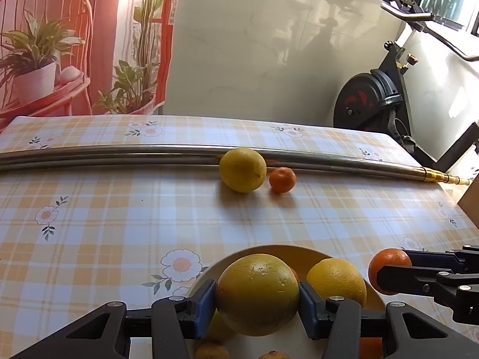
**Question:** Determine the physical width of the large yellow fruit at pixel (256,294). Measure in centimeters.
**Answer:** 4.1 centimeters

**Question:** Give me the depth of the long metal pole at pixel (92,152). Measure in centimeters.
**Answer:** 32.0 centimeters

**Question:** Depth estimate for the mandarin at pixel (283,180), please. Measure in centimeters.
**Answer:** 36.2 centimeters

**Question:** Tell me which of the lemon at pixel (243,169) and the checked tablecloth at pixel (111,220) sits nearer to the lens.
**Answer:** the checked tablecloth

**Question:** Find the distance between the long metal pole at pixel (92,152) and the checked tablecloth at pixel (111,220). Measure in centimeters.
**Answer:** 11.6 centimeters

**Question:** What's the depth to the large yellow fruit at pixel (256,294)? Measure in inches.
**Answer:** 5.0 inches

